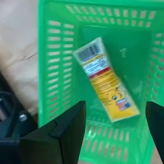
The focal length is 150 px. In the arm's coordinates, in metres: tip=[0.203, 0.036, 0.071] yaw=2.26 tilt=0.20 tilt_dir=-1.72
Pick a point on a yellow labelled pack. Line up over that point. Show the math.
Yellow labelled pack: pixel (105, 79)
Where the gripper would land: (117, 91)
Offset right in the picture ≈ -0.013 m
Offset up in the picture ≈ 0.012 m
Picture right, in the arm's axes = (cos(yaw), sin(yaw)) = (cos(2.26), sin(2.26)) = (-0.636, 0.772)
Picture up, in the arm's axes = (-sin(yaw), cos(yaw)) = (-0.772, -0.636)
Move = offset right × picture right + offset up × picture up = -0.013 × (-0.636, 0.772) + 0.012 × (-0.772, -0.636) = (-0.001, -0.018) m
Goal = tip + move = (0.203, 0.036) + (-0.001, -0.018) = (0.202, 0.018) m
Distance to move = √((-0.001)² + (-0.018)²) = 0.018 m
Already lined up (within 0.02 m)? 0.018 < 0.02, so yes
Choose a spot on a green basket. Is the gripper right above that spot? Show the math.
Green basket: pixel (110, 27)
Where the gripper would land: (117, 91)
Offset right in the picture ≈ -0.011 m
Offset up in the picture ≈ 0.069 m
Picture right, in the arm's axes = (cos(yaw), sin(yaw)) = (cos(2.26), sin(2.26)) = (-0.636, 0.772)
Picture up, in the arm's axes = (-sin(yaw), cos(yaw)) = (-0.772, -0.636)
Move = offset right × picture right + offset up × picture up = -0.011 × (-0.636, 0.772) + 0.069 × (-0.772, -0.636) = (-0.046, -0.052) m
Goal = tip + move = (0.203, 0.036) + (-0.046, -0.052) = (0.157, -0.016) m
Distance to move = √((-0.046)² + (-0.052)²) = 0.069 m
Lined up (within 0.02 m)? 0.069 ≥ 0.02, so no
